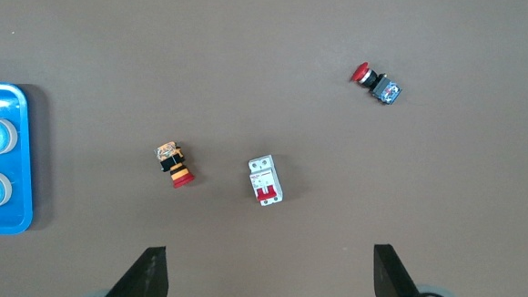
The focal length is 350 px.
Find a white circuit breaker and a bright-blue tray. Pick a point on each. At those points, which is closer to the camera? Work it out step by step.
White circuit breaker: pixel (264, 176), depth: about 56.3 cm
Bright-blue tray: pixel (15, 162), depth: about 62.6 cm
Depths: 56.3 < 62.6
Closer to the camera: white circuit breaker
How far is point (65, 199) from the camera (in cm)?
63.5
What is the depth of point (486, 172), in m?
0.618
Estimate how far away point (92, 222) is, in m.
0.637
